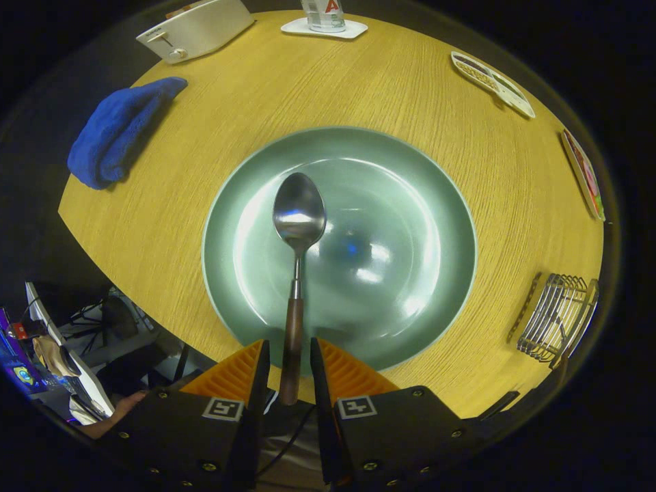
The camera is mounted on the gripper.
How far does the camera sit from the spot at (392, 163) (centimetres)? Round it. 17 cm, roughly.
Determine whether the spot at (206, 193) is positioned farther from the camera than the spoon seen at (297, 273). yes
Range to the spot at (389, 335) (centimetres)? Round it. The spot at (389, 335) sits about 16 cm away.
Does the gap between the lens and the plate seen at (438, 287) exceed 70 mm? yes
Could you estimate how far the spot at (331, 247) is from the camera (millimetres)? The spot at (331, 247) sits about 174 mm away.
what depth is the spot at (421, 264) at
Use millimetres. Its depth is about 169 mm.
